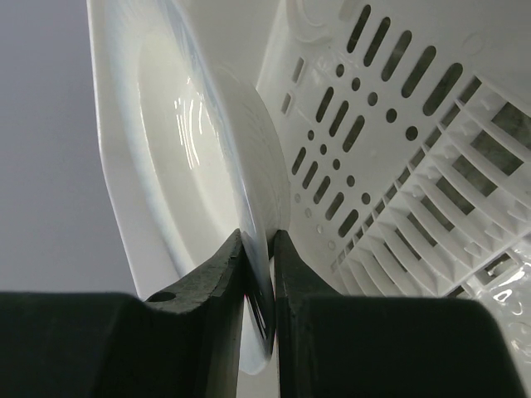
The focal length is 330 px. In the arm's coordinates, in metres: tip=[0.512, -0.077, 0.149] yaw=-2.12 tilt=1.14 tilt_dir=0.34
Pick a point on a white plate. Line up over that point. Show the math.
White plate: pixel (197, 128)
Going straight down, the gripper lands at: (407, 205)
Error right in the picture ≈ -0.085 m
Error up in the picture ≈ 0.044 m
Picture right, in the arm's axes = (cos(yaw), sin(yaw)) = (cos(-2.12), sin(-2.12)) = (-0.522, -0.853)
Picture up, in the arm's axes = (-sin(yaw), cos(yaw)) = (0.853, -0.522)
Move = error right * picture right + error up * picture up = -0.085 * (-0.522, -0.853) + 0.044 * (0.853, -0.522) = (0.082, 0.050) m
New position = tip + move = (0.512, -0.077) + (0.082, 0.050) = (0.594, -0.027) m
Length of the move = sqrt(0.082^2 + 0.050^2) = 0.096 m
Already lined up (within 0.02 m)? 0.096 >= 0.02, so no
